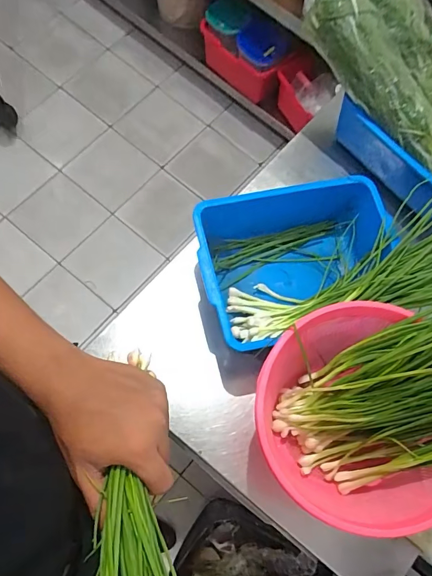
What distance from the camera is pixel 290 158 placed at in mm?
826

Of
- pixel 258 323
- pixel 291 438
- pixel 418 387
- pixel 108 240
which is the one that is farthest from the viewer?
pixel 108 240

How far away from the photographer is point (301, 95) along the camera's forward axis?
1796mm

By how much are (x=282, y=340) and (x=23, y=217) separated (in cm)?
157.4

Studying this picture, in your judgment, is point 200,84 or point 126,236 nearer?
point 126,236

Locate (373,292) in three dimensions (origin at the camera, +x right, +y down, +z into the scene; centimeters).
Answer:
(23.5, 1.8, 59.8)

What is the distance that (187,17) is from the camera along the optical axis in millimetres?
1976

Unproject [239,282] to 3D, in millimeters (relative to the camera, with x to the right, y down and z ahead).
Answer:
(42, 3, 702)

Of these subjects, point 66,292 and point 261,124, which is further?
point 261,124

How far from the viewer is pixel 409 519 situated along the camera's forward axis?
411mm

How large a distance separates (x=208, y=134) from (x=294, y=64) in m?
0.43

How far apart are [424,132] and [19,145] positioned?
1696 mm

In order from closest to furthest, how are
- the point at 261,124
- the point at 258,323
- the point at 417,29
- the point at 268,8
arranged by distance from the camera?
the point at 258,323 → the point at 417,29 → the point at 268,8 → the point at 261,124

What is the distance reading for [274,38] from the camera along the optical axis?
1.64m

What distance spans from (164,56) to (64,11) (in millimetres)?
739

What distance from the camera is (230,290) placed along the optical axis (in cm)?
67.9

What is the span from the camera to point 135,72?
214.0 centimetres

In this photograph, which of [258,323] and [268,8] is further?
[268,8]

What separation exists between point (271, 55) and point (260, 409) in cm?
156.1

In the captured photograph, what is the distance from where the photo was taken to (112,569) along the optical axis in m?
0.25

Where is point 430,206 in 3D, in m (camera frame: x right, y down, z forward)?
(0.332, -0.112, 0.649)

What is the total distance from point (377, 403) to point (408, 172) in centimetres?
43.2

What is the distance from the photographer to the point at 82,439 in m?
0.31
